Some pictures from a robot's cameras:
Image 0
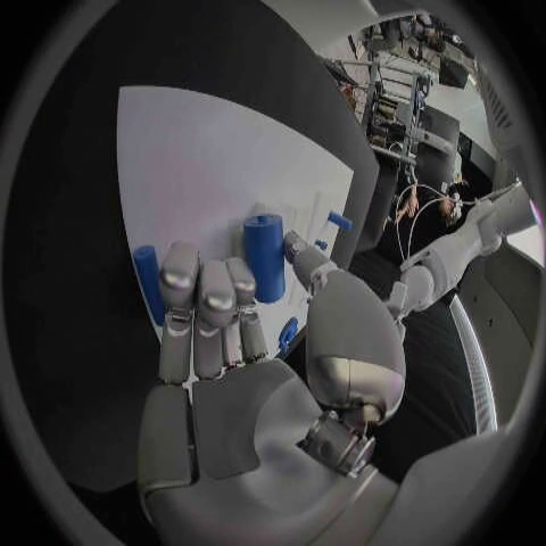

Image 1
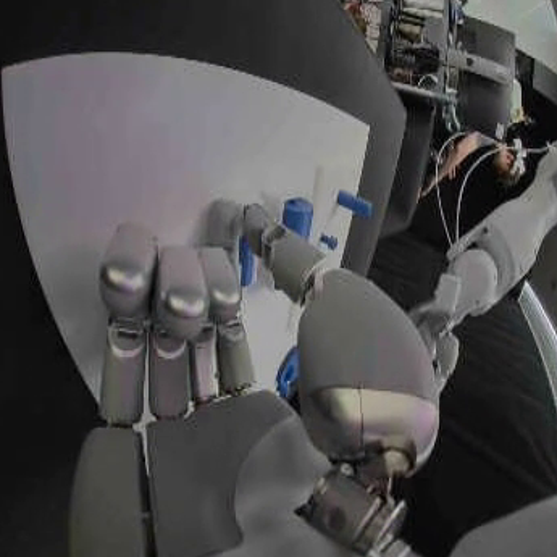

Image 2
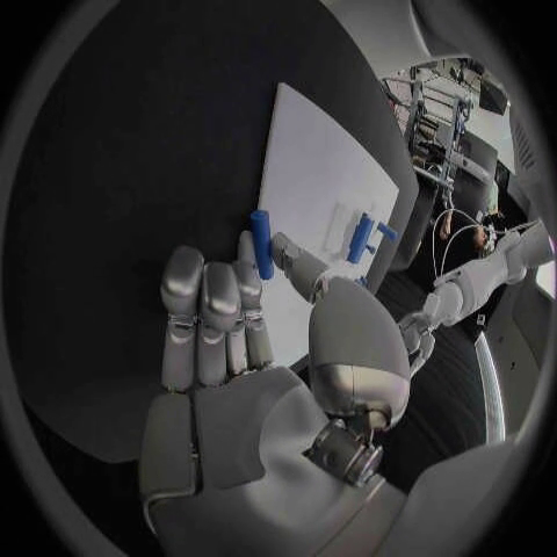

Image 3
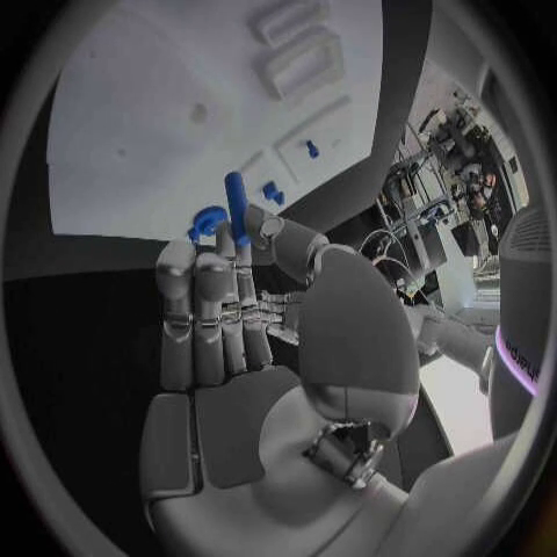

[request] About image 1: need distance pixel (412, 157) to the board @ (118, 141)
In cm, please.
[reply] Taking depth into account, pixel (412, 157) and the board @ (118, 141) are 147.4 centimetres apart.
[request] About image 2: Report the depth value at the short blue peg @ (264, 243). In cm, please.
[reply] The distance between the camera and the short blue peg @ (264, 243) comes out to 12.3 centimetres.
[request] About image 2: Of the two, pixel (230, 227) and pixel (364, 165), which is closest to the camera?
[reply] Between pixel (230, 227) and pixel (364, 165), the one that comes first in depth is pixel (230, 227).
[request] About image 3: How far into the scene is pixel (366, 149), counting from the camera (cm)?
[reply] The distance from the camera to pixel (366, 149) is 24.0 centimetres.
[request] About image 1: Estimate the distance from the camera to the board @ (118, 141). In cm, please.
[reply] Looking through the camera, the board @ (118, 141) is about 7.1 centimetres away.
